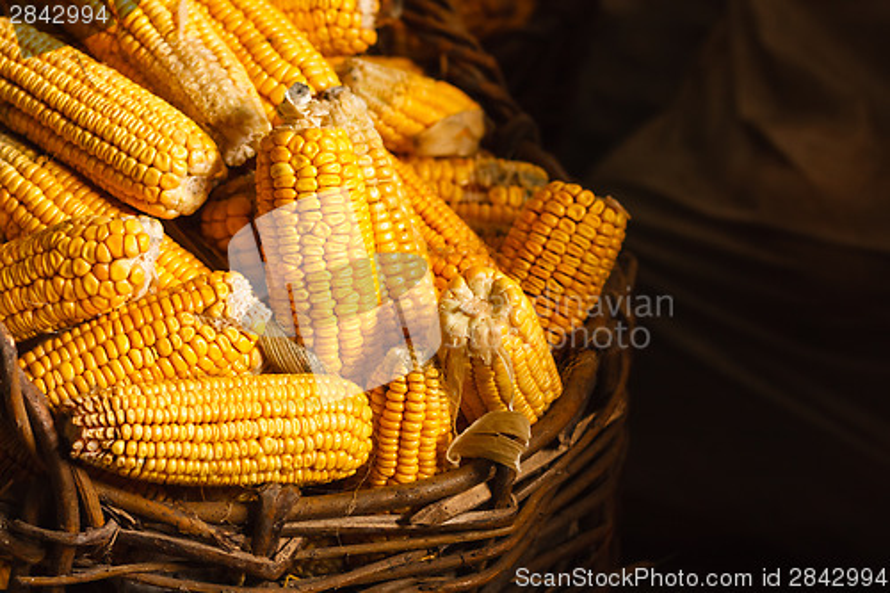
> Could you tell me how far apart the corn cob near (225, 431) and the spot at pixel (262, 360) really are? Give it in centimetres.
approx. 6.5 cm
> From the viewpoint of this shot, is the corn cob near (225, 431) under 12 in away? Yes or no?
no
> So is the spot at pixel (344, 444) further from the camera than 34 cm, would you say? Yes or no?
yes
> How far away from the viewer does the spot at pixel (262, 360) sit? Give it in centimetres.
approx. 67.0 cm
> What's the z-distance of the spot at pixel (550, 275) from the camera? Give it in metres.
approx. 0.757 m
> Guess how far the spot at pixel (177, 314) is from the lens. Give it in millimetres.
approx. 639 mm
